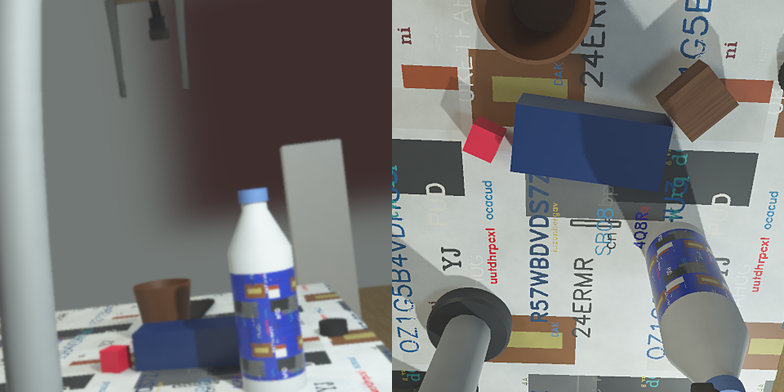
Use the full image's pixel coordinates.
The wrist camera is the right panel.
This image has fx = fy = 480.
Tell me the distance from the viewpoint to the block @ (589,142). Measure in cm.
40.7 cm
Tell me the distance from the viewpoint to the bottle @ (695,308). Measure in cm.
35.9 cm
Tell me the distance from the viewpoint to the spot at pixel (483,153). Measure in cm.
43.0 cm
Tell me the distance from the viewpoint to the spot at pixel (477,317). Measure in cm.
51.1 cm
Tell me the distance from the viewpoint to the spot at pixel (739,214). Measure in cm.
48.4 cm
